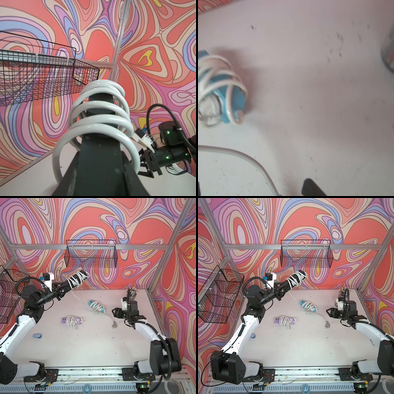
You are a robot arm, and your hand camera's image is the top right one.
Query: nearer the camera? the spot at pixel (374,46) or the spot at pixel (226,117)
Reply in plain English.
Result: Measured from the camera, the closer of the spot at pixel (374,46) and the spot at pixel (226,117) is the spot at pixel (226,117).
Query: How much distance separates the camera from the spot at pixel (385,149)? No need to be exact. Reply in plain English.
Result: Looking through the camera, the spot at pixel (385,149) is about 0.21 metres away.
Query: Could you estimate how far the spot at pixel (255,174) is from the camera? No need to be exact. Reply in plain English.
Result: In this image, the depth of the spot at pixel (255,174) is roughly 0.22 metres.
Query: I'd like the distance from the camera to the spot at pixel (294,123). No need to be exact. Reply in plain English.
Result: The distance from the camera to the spot at pixel (294,123) comes out to 0.24 metres.
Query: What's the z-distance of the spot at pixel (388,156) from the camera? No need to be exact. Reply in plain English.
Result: The photo places the spot at pixel (388,156) at a depth of 0.21 metres.
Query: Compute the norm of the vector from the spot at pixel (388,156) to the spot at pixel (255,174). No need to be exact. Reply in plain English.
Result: In the real scene, the spot at pixel (388,156) and the spot at pixel (255,174) are separated by 0.17 metres, point to point.
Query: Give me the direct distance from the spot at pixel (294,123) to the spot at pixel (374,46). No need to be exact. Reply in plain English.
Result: A string stretched from the spot at pixel (294,123) to the spot at pixel (374,46) would measure 0.16 metres.
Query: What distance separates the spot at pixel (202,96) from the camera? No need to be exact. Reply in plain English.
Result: The spot at pixel (202,96) lies at roughly 0.20 metres from the camera.
